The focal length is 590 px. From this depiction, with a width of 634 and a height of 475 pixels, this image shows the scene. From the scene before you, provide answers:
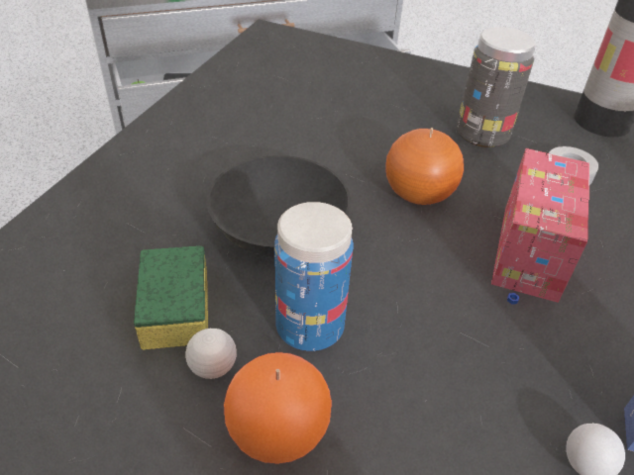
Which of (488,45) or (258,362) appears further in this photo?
(488,45)

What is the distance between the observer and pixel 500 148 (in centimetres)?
74.7

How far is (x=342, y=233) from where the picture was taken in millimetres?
439

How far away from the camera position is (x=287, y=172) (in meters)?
0.644

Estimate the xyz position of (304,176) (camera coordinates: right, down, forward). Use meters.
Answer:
(-0.013, -0.066, 0.641)

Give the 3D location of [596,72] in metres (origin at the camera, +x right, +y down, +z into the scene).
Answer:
(0.359, -0.211, 0.749)

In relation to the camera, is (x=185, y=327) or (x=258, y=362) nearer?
(x=258, y=362)

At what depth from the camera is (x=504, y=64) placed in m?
0.668

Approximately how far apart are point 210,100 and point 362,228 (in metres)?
0.311

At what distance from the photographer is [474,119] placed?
72.5cm

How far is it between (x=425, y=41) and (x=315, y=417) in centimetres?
248.2

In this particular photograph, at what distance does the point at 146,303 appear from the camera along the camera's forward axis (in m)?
0.495

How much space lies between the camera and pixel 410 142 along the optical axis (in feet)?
2.031

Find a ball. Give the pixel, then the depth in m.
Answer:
(211, 353), 0.462 m

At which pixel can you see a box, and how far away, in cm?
(544, 226), 51.7 cm

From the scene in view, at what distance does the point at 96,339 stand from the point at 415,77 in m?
0.589

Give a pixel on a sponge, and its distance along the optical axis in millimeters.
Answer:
[170, 296], 502 millimeters

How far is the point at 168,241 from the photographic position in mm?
602

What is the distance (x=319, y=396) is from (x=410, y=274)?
20.6 centimetres
